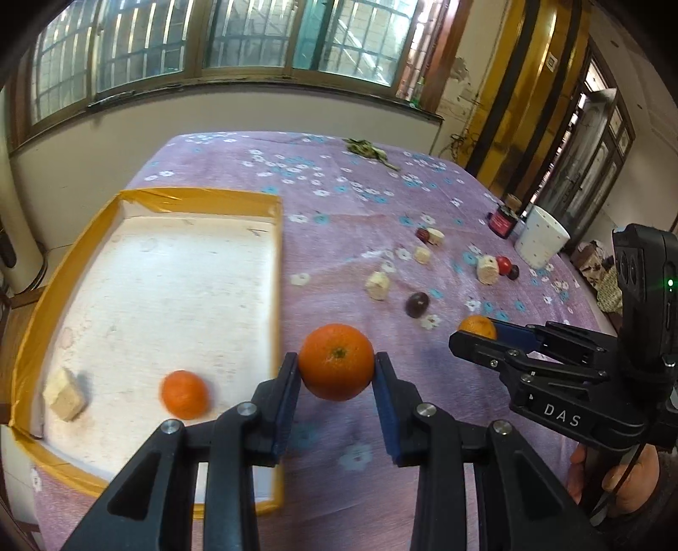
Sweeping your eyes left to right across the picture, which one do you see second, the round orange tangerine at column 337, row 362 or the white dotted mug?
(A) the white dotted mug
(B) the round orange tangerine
A
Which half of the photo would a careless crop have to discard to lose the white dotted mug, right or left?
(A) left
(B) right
B
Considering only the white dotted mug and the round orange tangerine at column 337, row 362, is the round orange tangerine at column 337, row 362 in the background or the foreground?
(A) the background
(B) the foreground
B
